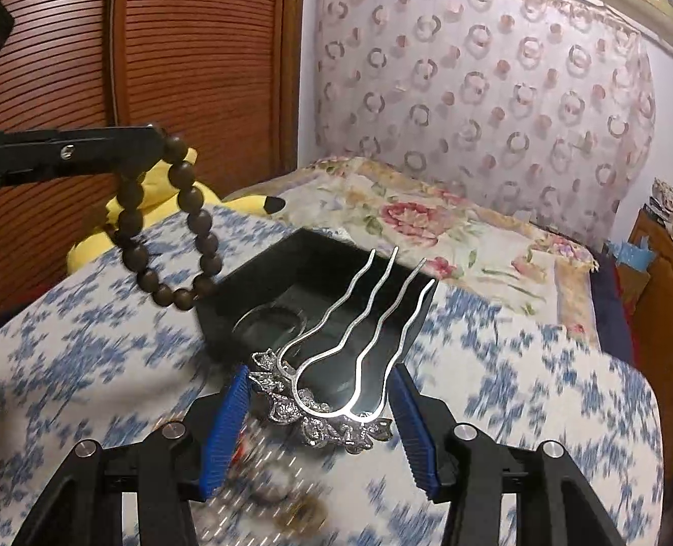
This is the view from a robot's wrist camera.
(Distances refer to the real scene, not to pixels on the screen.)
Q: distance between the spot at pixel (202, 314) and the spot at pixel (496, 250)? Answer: ~102.2 centimetres
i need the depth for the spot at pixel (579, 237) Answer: ~158.7 centimetres
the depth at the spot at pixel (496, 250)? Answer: ~97.9 centimetres
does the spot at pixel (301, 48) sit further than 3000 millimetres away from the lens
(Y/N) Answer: N
